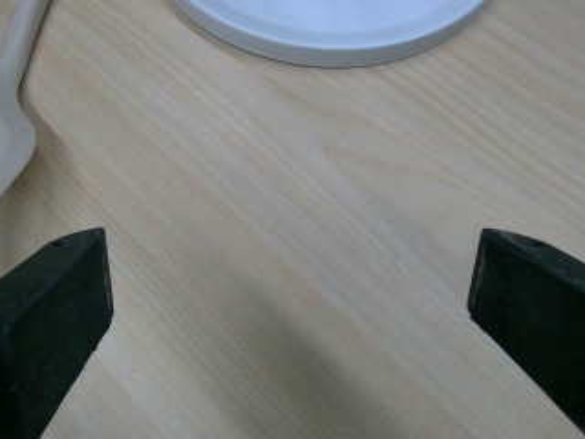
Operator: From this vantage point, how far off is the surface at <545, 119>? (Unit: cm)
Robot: About 20.4 cm from the camera.
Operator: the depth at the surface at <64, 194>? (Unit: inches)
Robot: Somewhere near 6.7 in.
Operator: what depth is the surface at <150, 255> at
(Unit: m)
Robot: Depth: 0.165 m.
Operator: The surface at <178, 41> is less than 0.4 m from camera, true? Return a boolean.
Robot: True
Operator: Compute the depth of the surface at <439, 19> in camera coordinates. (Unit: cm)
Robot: Depth: 20.4 cm.
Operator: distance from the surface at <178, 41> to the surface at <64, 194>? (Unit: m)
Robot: roughly 0.098 m
